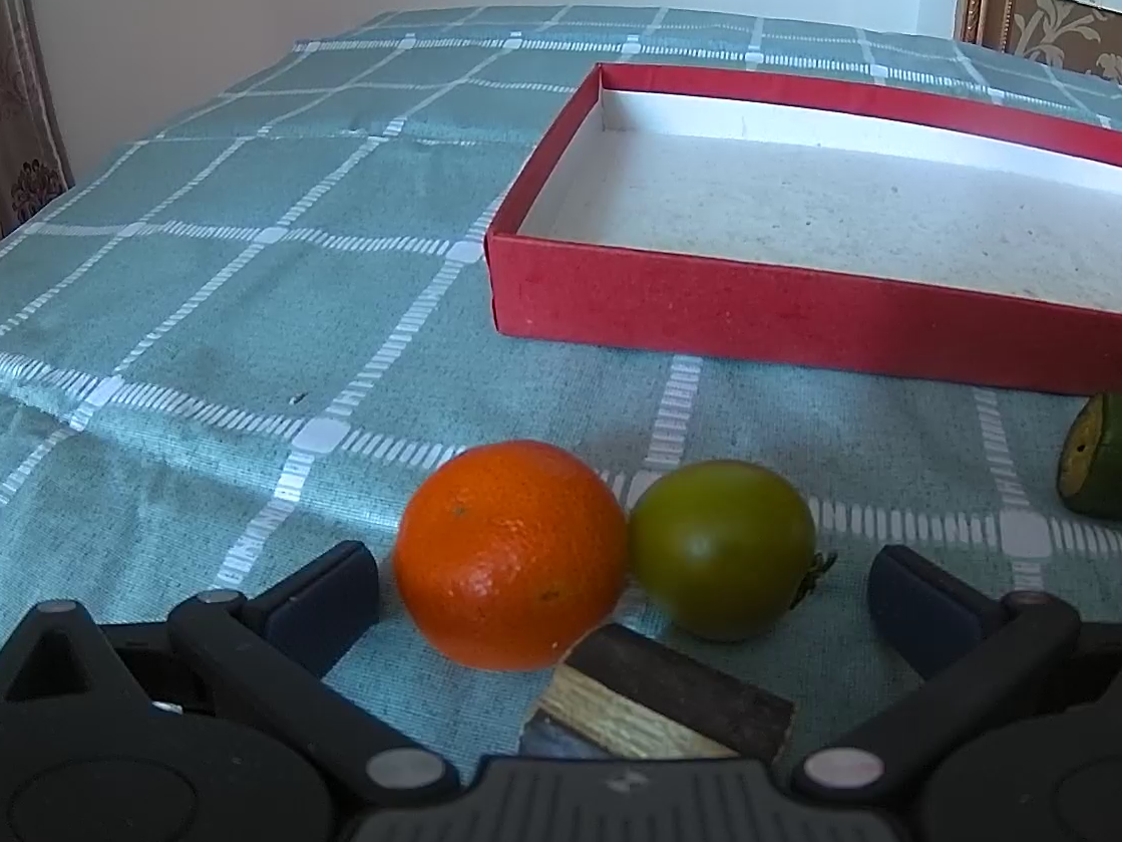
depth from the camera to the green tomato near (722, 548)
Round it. 13 cm
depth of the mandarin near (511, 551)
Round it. 12 cm
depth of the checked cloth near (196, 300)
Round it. 24 cm
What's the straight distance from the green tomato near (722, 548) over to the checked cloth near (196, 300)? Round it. 21 cm
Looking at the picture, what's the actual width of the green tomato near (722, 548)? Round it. 3 cm
